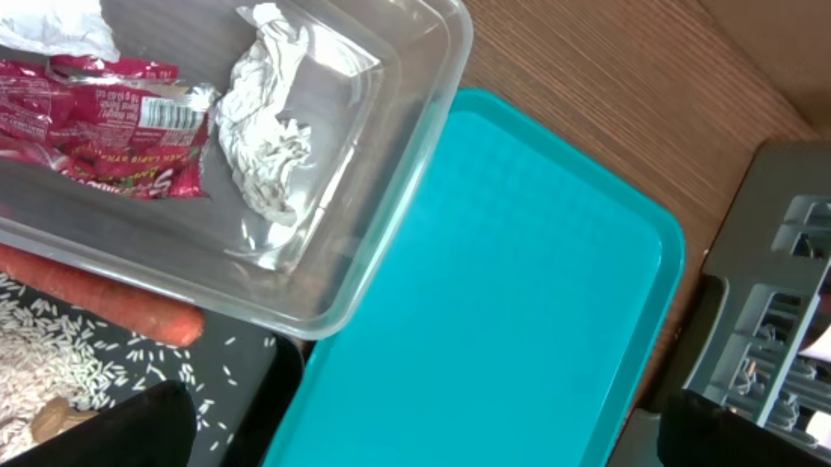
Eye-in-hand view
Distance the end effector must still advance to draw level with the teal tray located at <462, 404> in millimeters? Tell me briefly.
Still 223 mm.

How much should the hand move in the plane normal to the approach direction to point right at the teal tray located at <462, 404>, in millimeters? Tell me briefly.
You'd move 28 mm to the right and 223 mm down.

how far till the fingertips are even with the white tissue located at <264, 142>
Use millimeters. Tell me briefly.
208 mm more.

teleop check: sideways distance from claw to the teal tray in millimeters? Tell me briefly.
My estimate is 28 mm to the right.

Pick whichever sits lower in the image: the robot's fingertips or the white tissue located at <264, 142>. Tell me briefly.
In the image, the robot's fingertips appear lower than the white tissue located at <264, 142>.

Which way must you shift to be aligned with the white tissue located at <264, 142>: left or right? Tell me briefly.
For the white tissue located at <264, 142>, it's left.

